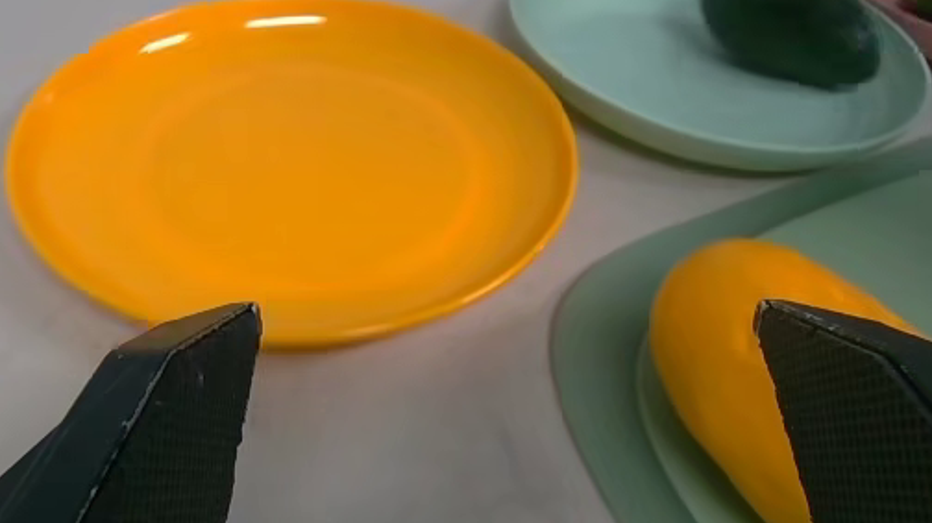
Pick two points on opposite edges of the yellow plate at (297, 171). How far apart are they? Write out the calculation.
True span ~ 18.5 cm
Edge pixels: (8, 171), (576, 171)
Span in pixels = 576 - 8 = 568 px
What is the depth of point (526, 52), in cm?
31.7
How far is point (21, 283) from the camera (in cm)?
22.0
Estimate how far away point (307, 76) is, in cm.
30.5
